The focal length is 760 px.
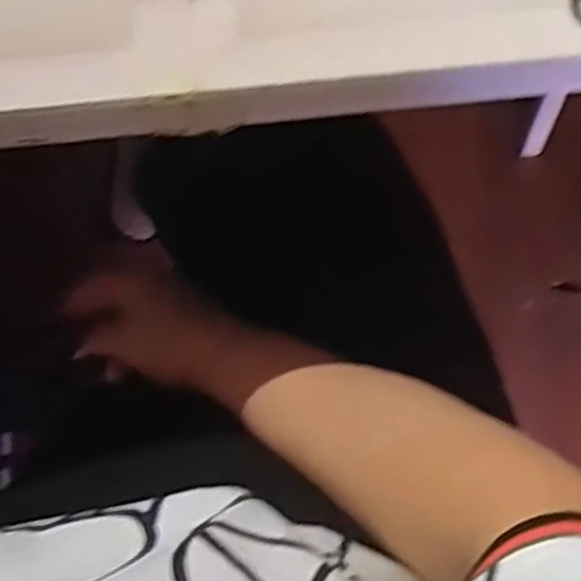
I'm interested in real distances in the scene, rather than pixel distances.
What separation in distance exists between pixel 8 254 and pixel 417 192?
0.335 m

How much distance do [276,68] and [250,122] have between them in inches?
1.46

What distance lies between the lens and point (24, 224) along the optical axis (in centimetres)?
59.0

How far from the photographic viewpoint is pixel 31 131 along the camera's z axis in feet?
1.128

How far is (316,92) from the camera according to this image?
1.053 ft

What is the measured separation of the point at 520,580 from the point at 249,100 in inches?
8.22

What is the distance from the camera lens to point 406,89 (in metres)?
0.320

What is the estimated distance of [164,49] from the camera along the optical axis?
1.052ft

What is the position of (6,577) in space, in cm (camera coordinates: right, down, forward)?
(-9.4, 9.5, 29.1)

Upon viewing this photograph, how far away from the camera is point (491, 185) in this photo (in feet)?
3.560

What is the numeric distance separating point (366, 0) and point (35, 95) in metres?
0.143

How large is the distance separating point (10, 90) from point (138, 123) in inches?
2.02

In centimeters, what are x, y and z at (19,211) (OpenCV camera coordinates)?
(-19.2, -6.2, 58.1)

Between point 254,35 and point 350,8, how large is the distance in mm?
44

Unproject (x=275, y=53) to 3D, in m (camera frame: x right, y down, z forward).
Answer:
(-0.006, -0.099, 0.308)

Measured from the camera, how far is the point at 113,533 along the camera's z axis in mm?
298

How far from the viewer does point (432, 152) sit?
42.20 inches

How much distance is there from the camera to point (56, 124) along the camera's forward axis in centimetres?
33.8
